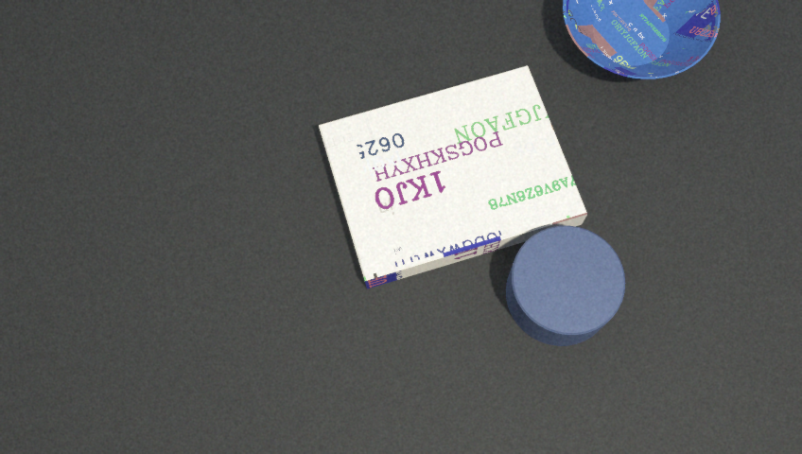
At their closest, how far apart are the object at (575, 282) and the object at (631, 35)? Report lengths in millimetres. 91mm
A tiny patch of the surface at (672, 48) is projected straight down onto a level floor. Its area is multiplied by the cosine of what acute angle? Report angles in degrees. 47 degrees
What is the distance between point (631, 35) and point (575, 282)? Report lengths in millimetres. 163mm
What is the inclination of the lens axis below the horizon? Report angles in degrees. 71 degrees
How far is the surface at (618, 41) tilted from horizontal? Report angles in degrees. 0 degrees
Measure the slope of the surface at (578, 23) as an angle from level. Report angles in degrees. 48 degrees
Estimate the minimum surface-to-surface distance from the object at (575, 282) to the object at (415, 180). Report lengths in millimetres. 5mm
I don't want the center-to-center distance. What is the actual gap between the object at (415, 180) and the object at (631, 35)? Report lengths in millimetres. 28mm
